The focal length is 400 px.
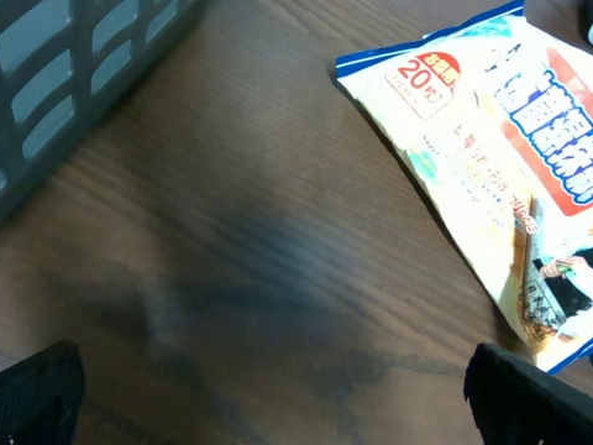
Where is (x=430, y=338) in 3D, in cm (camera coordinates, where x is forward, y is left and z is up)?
(21.4, -7.0, -6.1)

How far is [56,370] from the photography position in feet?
0.275

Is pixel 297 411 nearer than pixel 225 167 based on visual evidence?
Yes

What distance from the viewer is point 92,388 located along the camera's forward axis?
149 mm

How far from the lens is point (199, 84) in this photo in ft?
0.735

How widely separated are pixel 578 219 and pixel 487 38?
0.393 ft

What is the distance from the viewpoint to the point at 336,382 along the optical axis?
0.611 feet

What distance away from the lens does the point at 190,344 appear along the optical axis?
6.64 inches

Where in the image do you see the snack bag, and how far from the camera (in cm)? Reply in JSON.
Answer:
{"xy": [529, 161], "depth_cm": 23.7}

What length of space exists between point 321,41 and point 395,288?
0.175 metres

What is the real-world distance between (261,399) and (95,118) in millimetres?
149

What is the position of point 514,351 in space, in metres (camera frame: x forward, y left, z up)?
(0.230, -0.121, -0.072)

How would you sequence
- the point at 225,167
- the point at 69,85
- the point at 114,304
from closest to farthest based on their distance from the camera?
the point at 69,85
the point at 114,304
the point at 225,167

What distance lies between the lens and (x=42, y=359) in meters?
0.080

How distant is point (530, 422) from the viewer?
0.077 meters

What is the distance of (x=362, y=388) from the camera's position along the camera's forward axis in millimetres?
189

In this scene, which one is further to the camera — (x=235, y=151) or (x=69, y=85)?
(x=235, y=151)

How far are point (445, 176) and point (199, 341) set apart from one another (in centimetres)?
16.8
